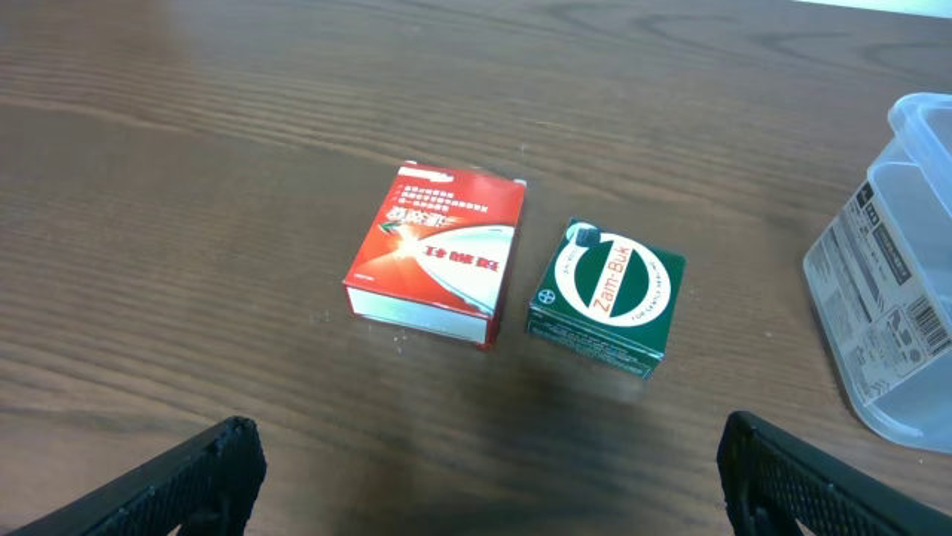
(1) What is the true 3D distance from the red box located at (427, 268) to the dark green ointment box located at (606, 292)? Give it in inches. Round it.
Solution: 3 inches
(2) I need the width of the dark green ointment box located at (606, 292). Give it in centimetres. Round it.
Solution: 6 centimetres
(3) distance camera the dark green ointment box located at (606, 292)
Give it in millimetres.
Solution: 227 millimetres
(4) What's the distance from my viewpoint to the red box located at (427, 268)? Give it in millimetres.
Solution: 227 millimetres
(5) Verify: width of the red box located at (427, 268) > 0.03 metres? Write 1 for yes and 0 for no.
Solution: 1
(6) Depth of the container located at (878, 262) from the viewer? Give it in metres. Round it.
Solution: 0.21 metres
